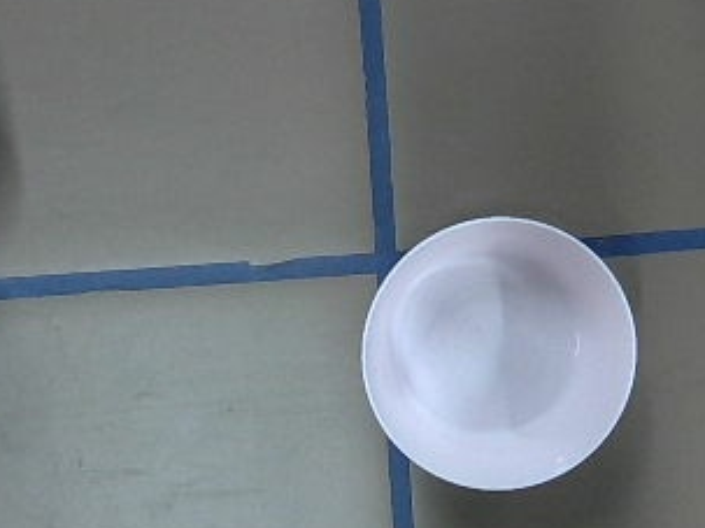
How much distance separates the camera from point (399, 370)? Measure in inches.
19.6 in.

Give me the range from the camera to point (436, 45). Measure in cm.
It's 49.9 cm away.

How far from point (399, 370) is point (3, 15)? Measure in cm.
Close to 24.1 cm.

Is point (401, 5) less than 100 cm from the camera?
yes

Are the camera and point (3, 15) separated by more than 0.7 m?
no

